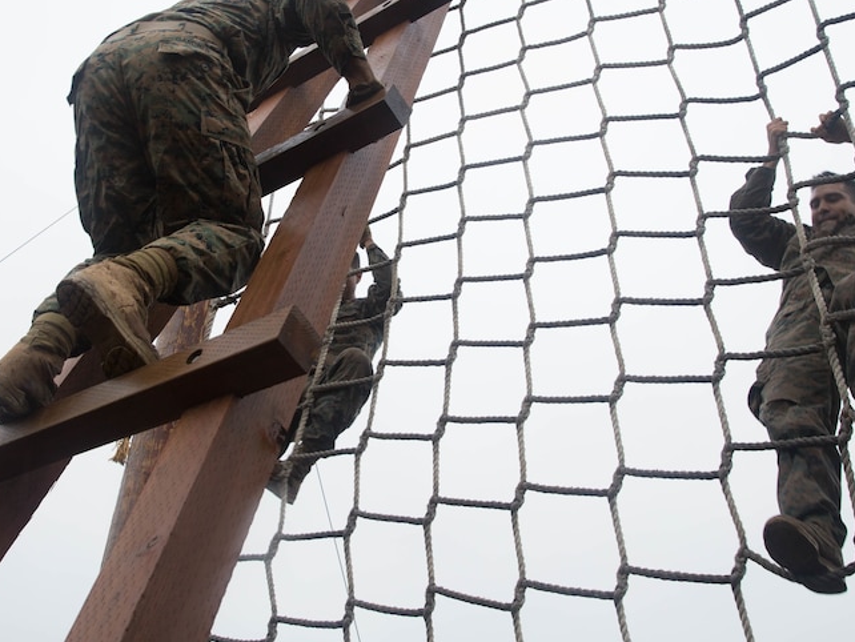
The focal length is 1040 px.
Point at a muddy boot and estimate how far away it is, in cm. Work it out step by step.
Pixel: (117, 307)
Edge pixels: (101, 370), (135, 252)
Size in the image = √((135 - 101)² + (370 - 252)²) = 123 px
True size ≈ 26.3 cm
Distance from the camera = focal length · true size / size in the image = 1040 · 26.3 / 123 = 222.4 cm
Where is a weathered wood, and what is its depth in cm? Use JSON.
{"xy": [121, 406], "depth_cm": 212.4}
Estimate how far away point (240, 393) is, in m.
2.070
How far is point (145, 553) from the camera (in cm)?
183.6
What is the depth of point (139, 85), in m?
2.787
